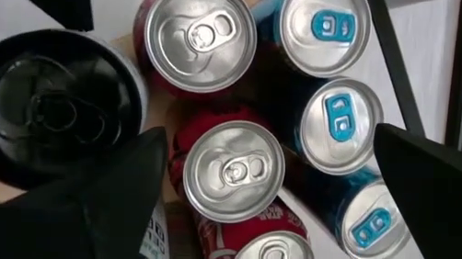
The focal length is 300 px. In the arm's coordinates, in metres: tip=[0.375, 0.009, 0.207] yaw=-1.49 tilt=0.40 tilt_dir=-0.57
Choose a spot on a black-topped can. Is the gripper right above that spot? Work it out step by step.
Black-topped can: at (50, 107)
Spot straight below the gripper: (239, 125)
Error right in the picture ~ -0.074 m
Error up in the picture ~ 0.013 m
Picture right, in the arm's axes = (cos(yaw), sin(yaw)) = (cos(-1.49), sin(-1.49)) = (0.081, -0.997)
Picture up, in the arm's axes = (-sin(yaw), cos(yaw)) = (0.997, 0.081)
Move = error right * picture right + error up * picture up = -0.074 * (0.081, -0.997) + 0.013 * (0.997, 0.081) = (0.007, 0.075) m
Target = tip + move = (0.375, 0.009) + (0.007, 0.075) = (0.382, 0.084) m
Distance to move = sqrt(0.007**2 + 0.075**2) = 0.075 m
Lined up (within 0.02 m)? 0.075 >= 0.02, so no
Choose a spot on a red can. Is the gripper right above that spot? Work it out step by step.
Red can: at (233, 169)
Spot straight below the gripper: (239, 125)
Error right in the picture ~ -0.003 m
Error up in the picture ~ -0.023 m
Picture right, in the arm's axes = (cos(yaw), sin(yaw)) = (cos(-1.49), sin(-1.49)) = (0.081, -0.997)
Picture up, in the arm's axes = (-sin(yaw), cos(yaw)) = (0.997, 0.081)
Move = error right * picture right + error up * picture up = -0.003 * (0.081, -0.997) + (-0.023) * (0.997, 0.081) = (-0.023, 0.001) m
Target = tip + move = (0.375, 0.009) + (-0.023, 0.001) = (0.352, 0.010) m
Distance to move = sqrt((-0.023)**2 + 0.001**2) = 0.023 m
Lined up (within 0.02 m)? 0.023 >= 0.02, so no
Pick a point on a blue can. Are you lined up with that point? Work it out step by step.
Blue can: at (339, 117)
Spot straight below the gripper: (239, 125)
Error right in the picture ~ 0.051 m
Error up in the picture ~ 0.003 m
Picture right, in the arm's axes = (cos(yaw), sin(yaw)) = (cos(-1.49), sin(-1.49)) = (0.081, -0.997)
Picture up, in the arm's axes = (-sin(yaw), cos(yaw)) = (0.997, 0.081)
Move = error right * picture right + error up * picture up = 0.051 * (0.081, -0.997) + 0.003 * (0.997, 0.081) = (0.007, -0.051) m
Target = tip + move = (0.375, 0.009) + (0.007, -0.051) = (0.382, -0.042) m
Distance to move = sqrt(0.007**2 + (-0.051)**2) = 0.051 m
Lined up (within 0.02 m)? 0.051 >= 0.02, so no
